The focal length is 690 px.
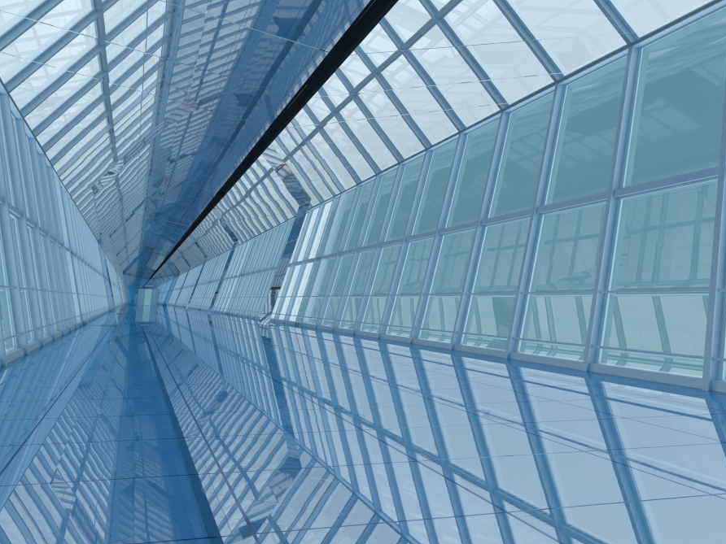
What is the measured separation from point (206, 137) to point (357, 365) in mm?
5778

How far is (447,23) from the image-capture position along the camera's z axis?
7.21 meters

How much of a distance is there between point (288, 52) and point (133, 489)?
570 centimetres

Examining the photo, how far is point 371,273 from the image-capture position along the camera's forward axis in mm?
19015

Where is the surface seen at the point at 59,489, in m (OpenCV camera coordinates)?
(-1.32, 0.90, 3.44)

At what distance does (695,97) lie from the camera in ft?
156

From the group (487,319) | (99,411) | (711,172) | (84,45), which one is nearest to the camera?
(99,411)

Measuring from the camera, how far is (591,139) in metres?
43.7

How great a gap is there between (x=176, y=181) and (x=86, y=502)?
1631 centimetres

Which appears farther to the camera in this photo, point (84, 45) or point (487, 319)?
point (487, 319)

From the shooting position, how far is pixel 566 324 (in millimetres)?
39598

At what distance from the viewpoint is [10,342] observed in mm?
17827

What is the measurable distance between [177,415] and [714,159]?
49.8 meters

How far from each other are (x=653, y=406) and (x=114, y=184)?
60.7 feet

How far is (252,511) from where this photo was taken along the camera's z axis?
3139mm

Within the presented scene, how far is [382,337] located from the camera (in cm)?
1672

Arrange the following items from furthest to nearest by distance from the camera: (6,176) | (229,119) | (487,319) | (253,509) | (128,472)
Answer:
(487,319), (6,176), (229,119), (128,472), (253,509)

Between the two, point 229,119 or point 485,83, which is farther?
point 229,119

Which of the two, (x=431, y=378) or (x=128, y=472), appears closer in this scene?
(x=128, y=472)

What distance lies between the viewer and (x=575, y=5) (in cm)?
734

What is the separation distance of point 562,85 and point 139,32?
727cm

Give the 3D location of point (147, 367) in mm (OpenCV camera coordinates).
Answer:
(-2615, 1091, 9117)

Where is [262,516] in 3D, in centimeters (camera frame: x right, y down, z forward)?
(-39, 89, 306)
